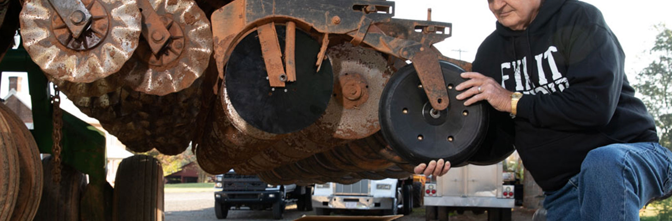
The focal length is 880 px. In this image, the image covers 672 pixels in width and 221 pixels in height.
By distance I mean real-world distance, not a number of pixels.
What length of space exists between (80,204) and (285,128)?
3.33m

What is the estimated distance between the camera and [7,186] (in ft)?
11.1

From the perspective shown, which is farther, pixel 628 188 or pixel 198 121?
pixel 198 121

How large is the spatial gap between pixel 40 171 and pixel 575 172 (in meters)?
2.07

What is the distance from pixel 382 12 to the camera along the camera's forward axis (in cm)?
354

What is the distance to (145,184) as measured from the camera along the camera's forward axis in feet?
20.9

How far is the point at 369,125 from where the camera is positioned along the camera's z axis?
395 cm

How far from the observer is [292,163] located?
5816mm

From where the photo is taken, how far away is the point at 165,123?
555 centimetres

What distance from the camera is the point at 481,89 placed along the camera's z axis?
10.3ft

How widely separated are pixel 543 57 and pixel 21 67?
392 cm

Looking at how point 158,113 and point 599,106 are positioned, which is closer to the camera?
point 599,106

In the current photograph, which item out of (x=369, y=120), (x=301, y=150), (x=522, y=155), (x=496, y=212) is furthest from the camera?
(x=496, y=212)

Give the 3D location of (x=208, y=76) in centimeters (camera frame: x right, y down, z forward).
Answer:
(-63, -17, 457)

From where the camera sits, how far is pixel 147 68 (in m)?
3.64

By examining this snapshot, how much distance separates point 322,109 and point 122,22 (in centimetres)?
83

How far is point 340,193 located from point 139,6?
1681cm

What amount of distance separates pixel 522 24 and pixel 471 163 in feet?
2.04

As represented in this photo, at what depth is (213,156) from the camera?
621 centimetres

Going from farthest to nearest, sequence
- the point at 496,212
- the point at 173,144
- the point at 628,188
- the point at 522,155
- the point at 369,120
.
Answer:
the point at 496,212
the point at 173,144
the point at 369,120
the point at 522,155
the point at 628,188

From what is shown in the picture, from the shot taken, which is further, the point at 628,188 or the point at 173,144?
the point at 173,144

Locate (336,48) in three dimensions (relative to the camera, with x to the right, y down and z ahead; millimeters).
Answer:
(6, -262, 3806)

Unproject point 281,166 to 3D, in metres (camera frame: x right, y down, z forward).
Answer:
(-0.36, 0.37, 5.99)
